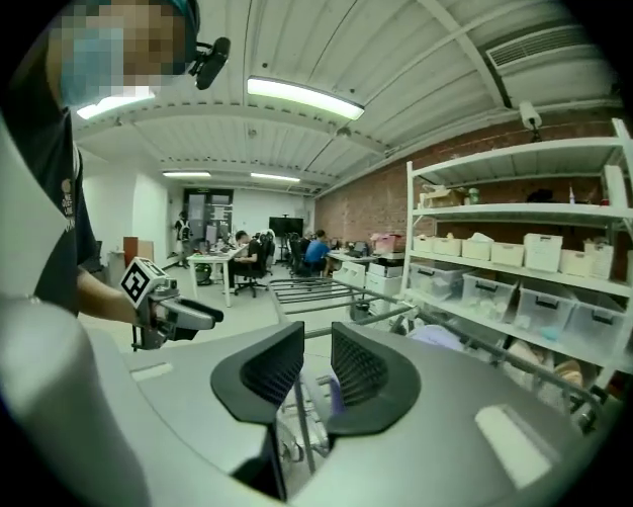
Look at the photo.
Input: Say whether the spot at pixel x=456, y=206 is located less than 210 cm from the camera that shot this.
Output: yes
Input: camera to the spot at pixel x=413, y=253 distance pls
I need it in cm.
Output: The spot at pixel x=413, y=253 sits about 142.6 cm away.
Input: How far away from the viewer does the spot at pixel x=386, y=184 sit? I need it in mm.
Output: About 2479 mm from the camera.
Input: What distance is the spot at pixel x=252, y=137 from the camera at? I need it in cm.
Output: It's about 215.7 cm away.
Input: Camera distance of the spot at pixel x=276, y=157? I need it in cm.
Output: Depth: 312.3 cm.
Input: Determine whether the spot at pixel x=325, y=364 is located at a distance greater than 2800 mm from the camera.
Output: no
